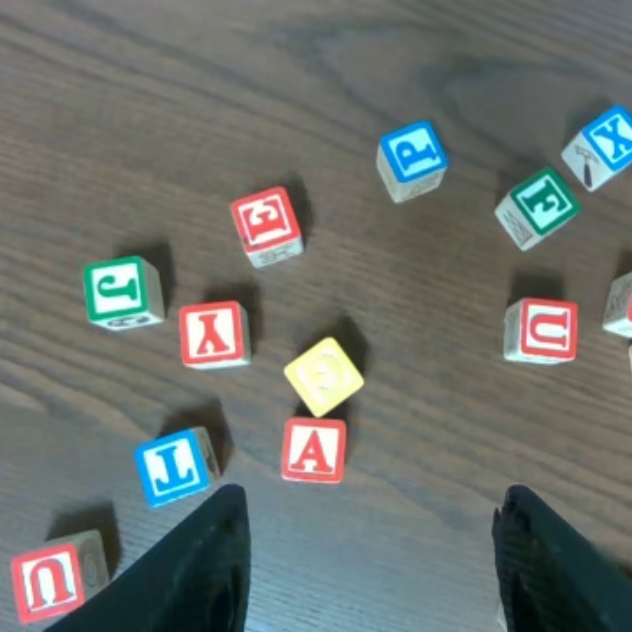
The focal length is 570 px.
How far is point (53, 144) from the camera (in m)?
0.328
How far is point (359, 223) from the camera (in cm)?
33.0
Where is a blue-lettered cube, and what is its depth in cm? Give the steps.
Pixel: (178, 466)
Opposite edges: (141, 476), (211, 458)
Size in the image = √((211 - 141)² + (476 - 458)²) = 72 px
Actual size ≈ 3.4 cm
Depth = focal length · actual size / size in the image = 570 · 3.4 / 72 = 26.9 cm
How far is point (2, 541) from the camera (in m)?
0.293
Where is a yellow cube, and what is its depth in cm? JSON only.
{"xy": [327, 373], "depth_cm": 28.6}
